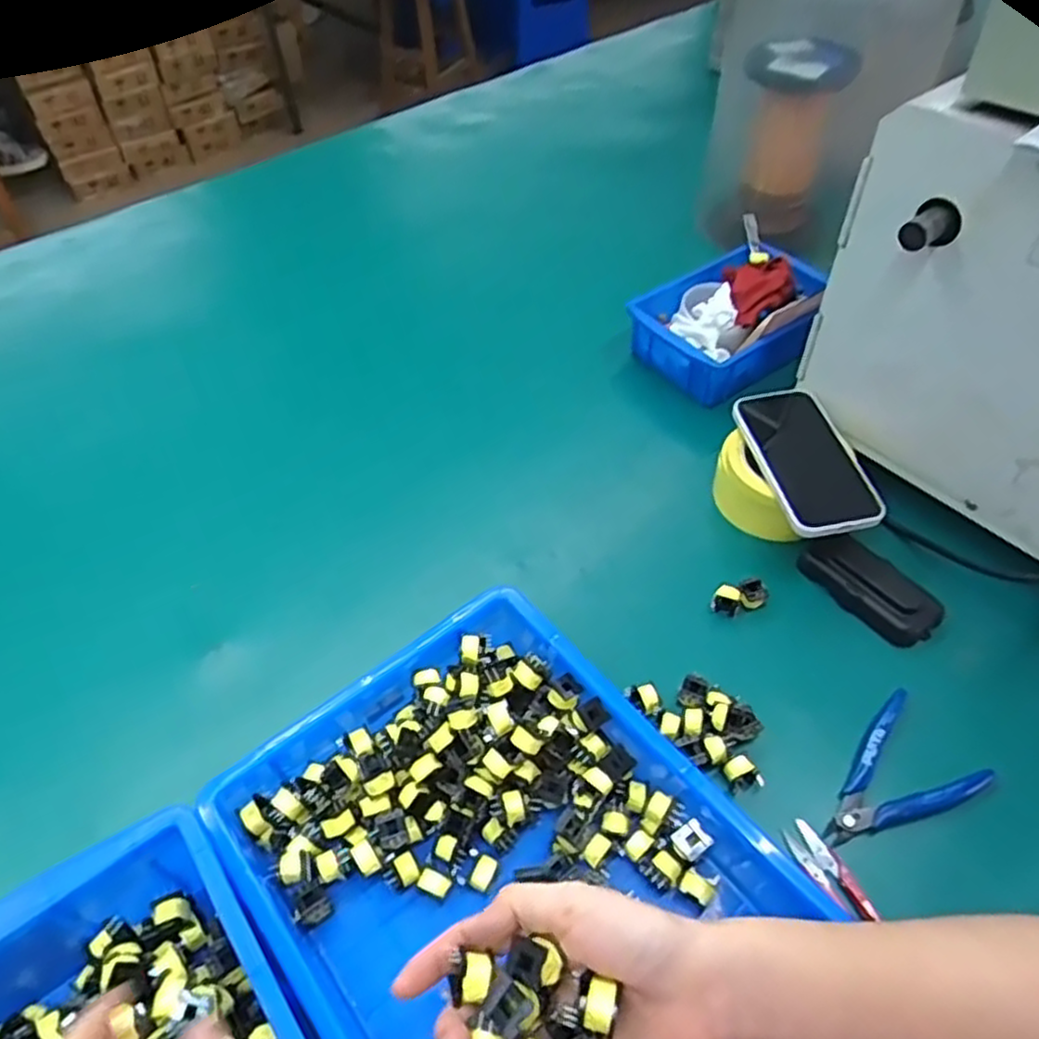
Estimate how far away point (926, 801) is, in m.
0.488
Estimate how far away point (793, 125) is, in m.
0.755
